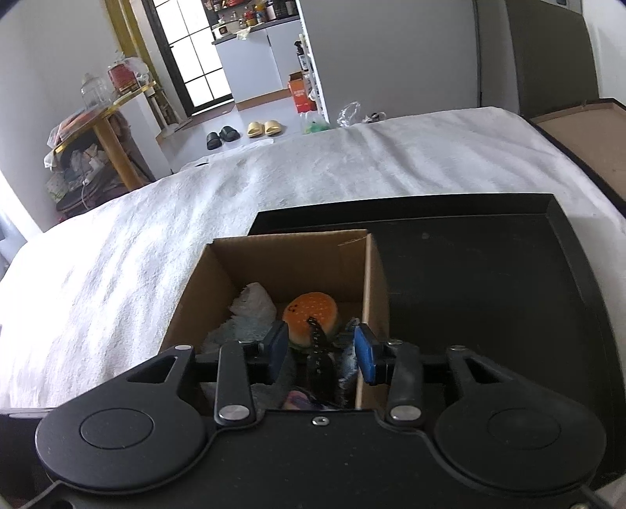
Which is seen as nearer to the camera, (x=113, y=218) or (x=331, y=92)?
(x=113, y=218)

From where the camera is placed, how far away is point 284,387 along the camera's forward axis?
0.192 meters

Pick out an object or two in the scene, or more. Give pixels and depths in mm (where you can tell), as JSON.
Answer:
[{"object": "black stitched soft toy", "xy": [319, 352], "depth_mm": 197}, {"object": "shallow black tray", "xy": [489, 274], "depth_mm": 259}, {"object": "orange burger-shaped plush", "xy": [311, 313]}]

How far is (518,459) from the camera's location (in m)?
0.035

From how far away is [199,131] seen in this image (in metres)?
2.222

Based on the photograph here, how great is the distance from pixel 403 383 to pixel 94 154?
164.0 centimetres

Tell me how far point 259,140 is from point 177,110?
1.656 metres

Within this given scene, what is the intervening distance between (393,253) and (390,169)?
18.6 centimetres

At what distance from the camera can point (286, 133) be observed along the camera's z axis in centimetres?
165.0

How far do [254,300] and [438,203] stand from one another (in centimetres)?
22.8

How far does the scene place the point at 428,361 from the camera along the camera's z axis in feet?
0.272

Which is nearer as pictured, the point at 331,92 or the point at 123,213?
the point at 123,213

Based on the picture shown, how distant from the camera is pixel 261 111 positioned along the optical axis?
2126 mm

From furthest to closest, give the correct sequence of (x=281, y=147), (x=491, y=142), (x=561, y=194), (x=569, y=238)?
(x=281, y=147) > (x=491, y=142) > (x=561, y=194) > (x=569, y=238)

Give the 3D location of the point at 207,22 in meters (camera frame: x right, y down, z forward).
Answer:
(-1.083, -2.230, 1.939)

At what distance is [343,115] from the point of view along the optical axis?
4.146ft

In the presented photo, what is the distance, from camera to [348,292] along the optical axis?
0.852ft

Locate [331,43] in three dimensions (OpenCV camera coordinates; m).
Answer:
(0.047, -0.981, 1.076)
